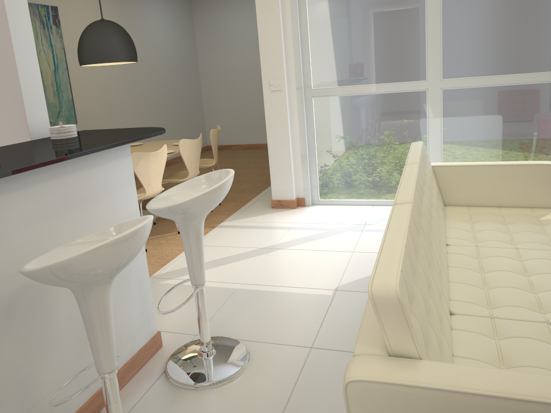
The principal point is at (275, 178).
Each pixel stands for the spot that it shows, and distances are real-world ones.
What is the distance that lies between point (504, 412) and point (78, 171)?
5.96 ft

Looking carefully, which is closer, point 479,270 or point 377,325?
point 377,325

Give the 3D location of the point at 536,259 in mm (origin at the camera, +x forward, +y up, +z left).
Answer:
(2410, -410, -1322)

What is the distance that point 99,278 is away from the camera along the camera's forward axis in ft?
5.05

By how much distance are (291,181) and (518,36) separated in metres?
2.58

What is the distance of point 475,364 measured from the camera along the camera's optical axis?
1613mm

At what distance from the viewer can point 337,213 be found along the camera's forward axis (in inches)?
195

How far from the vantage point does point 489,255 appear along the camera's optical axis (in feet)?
8.22

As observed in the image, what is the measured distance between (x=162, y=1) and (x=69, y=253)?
769cm

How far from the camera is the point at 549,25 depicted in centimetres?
424

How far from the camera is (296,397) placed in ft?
7.21

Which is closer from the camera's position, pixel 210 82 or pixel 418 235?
pixel 418 235

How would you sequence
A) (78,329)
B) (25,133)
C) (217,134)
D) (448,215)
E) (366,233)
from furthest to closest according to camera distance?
(217,134) > (366,233) > (448,215) > (25,133) > (78,329)

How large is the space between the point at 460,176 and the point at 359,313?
1.21 meters

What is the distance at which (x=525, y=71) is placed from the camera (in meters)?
4.38

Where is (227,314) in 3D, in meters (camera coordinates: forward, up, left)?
(3.02, -0.86, 0.30)

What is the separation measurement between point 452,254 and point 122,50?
379 cm

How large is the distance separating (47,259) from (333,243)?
9.05 feet

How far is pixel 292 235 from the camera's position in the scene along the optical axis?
4.37 metres

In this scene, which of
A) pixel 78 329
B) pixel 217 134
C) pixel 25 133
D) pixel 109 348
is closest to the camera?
pixel 109 348

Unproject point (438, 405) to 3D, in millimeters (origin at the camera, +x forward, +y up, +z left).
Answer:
(1083, -516, -371)

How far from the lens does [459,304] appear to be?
2.01m

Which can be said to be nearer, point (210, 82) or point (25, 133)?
point (25, 133)
